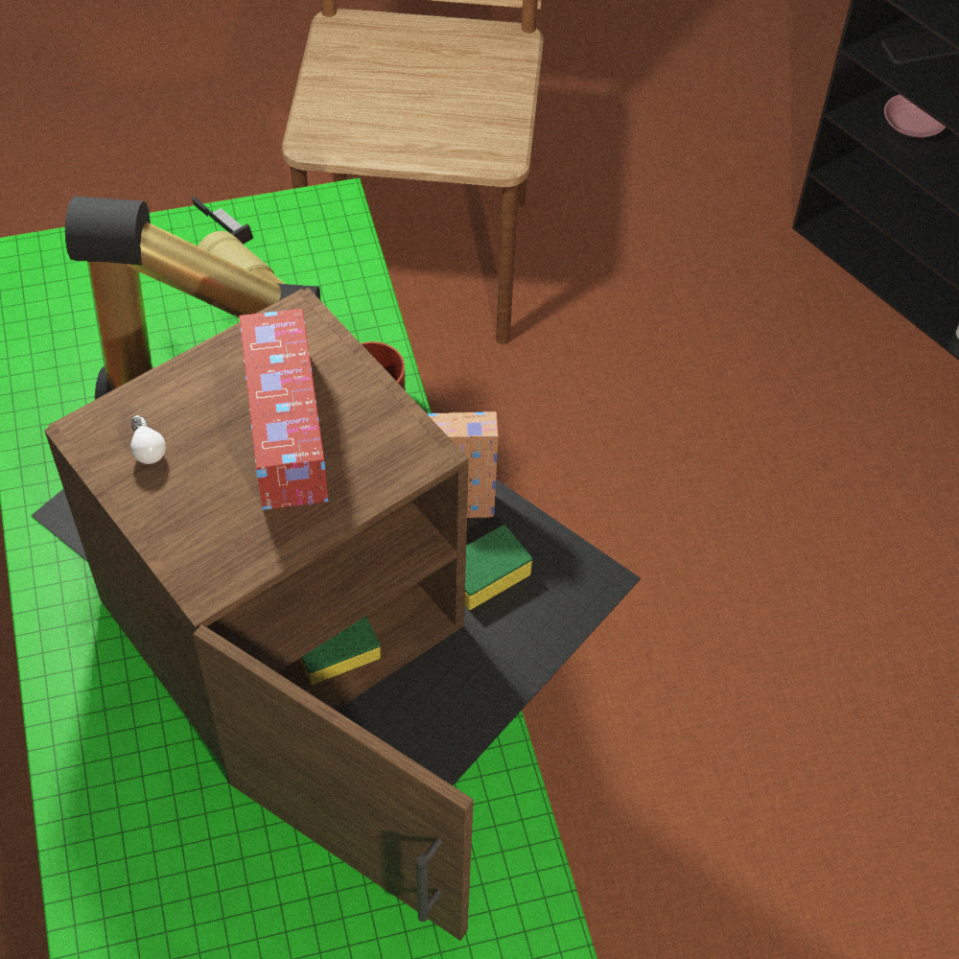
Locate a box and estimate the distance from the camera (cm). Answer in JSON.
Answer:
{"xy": [283, 409], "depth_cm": 166.8}

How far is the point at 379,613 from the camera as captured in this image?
2.018 metres

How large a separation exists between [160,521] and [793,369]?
5.859 feet

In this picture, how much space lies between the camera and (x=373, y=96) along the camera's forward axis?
291.9 centimetres

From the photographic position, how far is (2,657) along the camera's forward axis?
9.053 ft

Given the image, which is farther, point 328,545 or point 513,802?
point 513,802

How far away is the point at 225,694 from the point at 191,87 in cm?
225.2

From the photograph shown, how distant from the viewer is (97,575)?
1953 millimetres

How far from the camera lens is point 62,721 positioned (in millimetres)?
1940

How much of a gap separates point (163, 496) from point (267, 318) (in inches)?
8.74

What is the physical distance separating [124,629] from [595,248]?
164.8cm

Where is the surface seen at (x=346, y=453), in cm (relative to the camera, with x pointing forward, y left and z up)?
(173.2, 14.3, 2.8)

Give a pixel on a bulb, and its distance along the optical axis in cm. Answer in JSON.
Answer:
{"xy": [146, 442], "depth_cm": 169.1}

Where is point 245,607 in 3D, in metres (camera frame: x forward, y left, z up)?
(1.818, 0.265, -0.145)

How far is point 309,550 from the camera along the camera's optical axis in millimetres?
1659

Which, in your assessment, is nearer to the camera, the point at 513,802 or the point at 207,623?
the point at 207,623

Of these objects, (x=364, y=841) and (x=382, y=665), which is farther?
(x=382, y=665)

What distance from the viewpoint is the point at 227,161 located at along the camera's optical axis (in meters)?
3.465

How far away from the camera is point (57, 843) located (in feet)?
6.072
